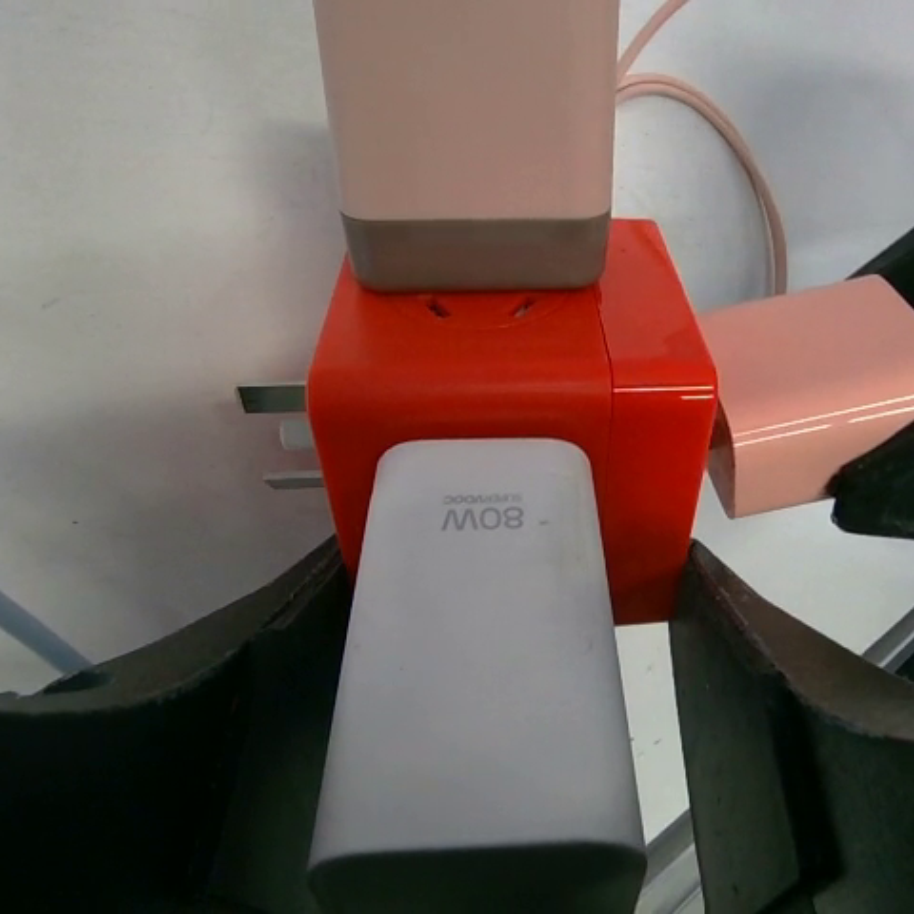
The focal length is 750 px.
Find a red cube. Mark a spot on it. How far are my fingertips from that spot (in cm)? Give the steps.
Where the fingertips would meet: pixel (527, 550), depth: about 14.9 cm
Red cube: pixel (465, 381), depth: about 10.5 cm
Forward = object depth - fingertip depth = 10.5 - 14.9 = -4.4 cm
Right of the fingertips: about -0.7 cm
Down from the fingertips: about -2.9 cm
Total distance = sqrt(forward^2 + right^2 + down^2) = sqrt((-4.4)^2 + (-0.7)^2 + (-2.9)^2) = 5.3 cm
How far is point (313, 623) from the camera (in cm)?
10.1
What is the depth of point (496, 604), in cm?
8.9
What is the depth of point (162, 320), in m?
0.145
